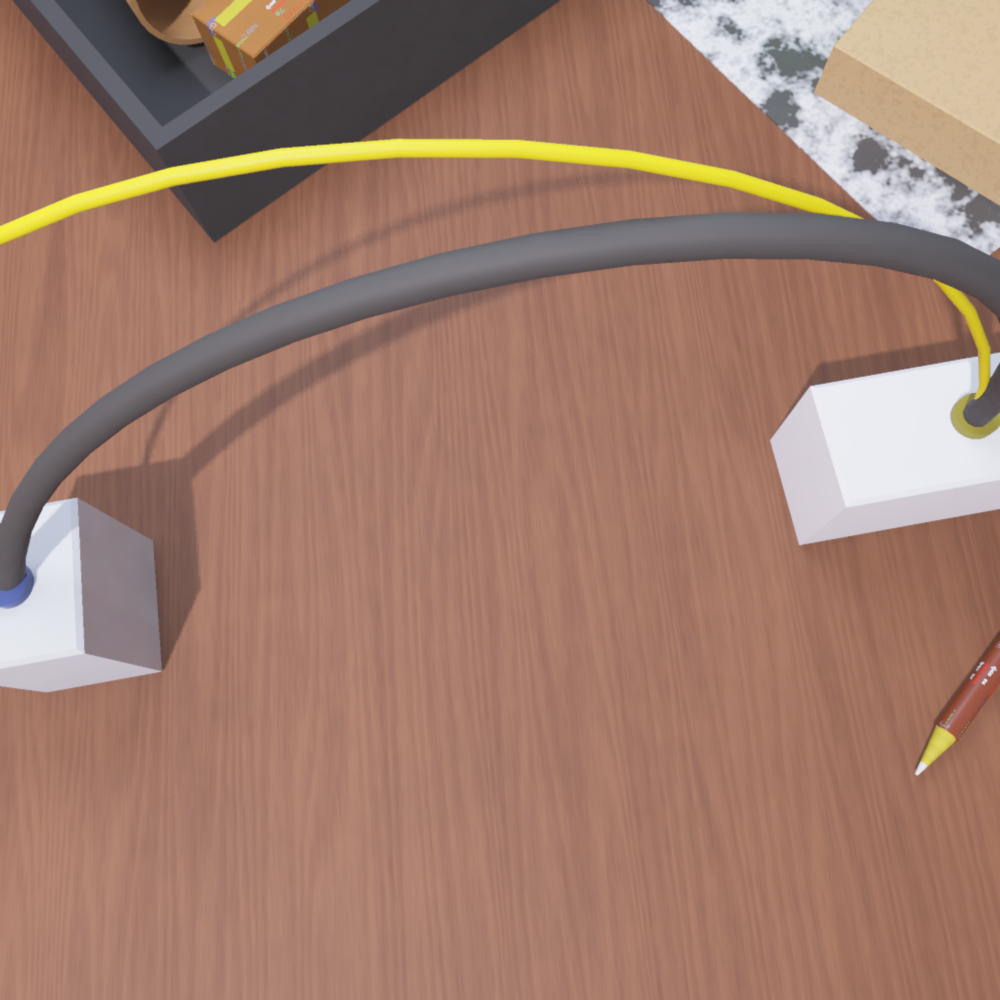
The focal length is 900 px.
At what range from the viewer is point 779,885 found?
378mm

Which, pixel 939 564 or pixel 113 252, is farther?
pixel 113 252

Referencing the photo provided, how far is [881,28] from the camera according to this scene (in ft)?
1.489

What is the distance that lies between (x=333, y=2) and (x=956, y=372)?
36.7cm

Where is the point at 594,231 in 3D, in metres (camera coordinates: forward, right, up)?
(0.204, 0.022, 0.061)

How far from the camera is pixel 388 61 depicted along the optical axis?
455mm

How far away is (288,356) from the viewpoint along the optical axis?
455 mm

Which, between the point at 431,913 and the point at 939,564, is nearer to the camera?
the point at 431,913

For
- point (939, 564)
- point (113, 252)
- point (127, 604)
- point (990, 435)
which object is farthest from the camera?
point (113, 252)

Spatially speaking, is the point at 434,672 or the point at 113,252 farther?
the point at 113,252

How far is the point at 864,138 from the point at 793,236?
1.077 ft

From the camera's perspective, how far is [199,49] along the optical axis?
1.657 ft

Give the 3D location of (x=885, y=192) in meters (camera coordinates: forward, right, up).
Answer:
(0.467, 0.201, 0.160)

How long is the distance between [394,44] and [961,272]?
33.0 centimetres

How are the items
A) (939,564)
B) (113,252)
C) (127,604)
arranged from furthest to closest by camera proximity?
(113,252) → (939,564) → (127,604)

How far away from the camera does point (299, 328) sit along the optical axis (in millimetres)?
226

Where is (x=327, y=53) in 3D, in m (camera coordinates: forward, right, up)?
(0.424, -0.082, 0.211)

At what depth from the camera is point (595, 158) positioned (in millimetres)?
195

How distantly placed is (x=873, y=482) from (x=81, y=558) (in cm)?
31.3

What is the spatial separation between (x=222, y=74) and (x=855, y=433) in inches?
15.37

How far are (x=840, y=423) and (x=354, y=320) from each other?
0.222 meters

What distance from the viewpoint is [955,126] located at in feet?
1.451

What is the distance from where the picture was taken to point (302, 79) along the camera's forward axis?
1.399 ft
